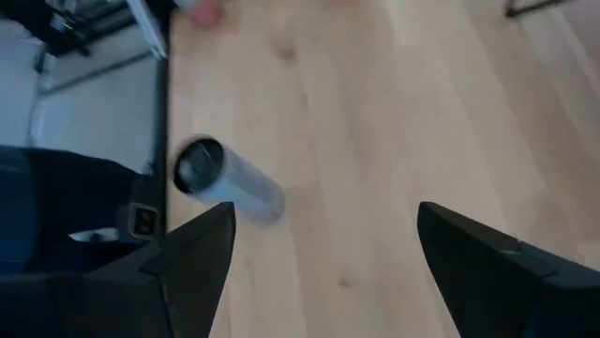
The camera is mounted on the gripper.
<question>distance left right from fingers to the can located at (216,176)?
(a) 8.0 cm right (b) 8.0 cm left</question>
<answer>b</answer>
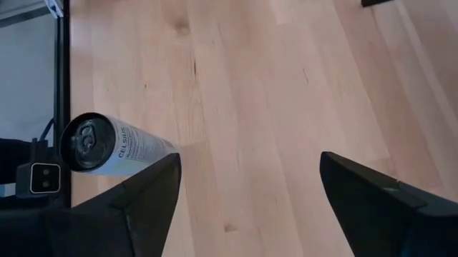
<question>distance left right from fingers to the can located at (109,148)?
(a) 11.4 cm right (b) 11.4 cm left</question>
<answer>b</answer>
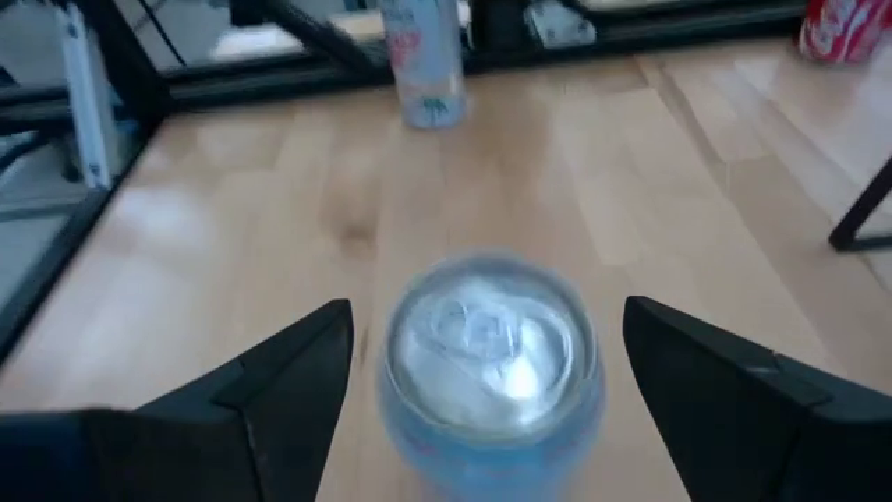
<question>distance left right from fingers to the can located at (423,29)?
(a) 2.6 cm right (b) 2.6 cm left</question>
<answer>b</answer>
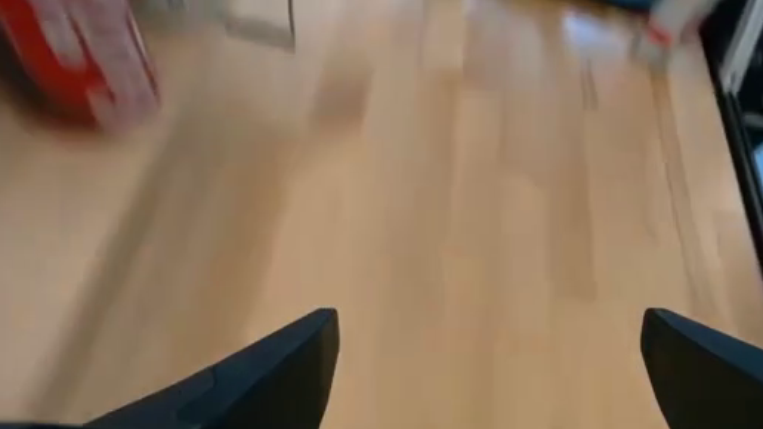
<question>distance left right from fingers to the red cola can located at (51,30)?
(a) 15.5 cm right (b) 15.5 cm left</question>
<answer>b</answer>
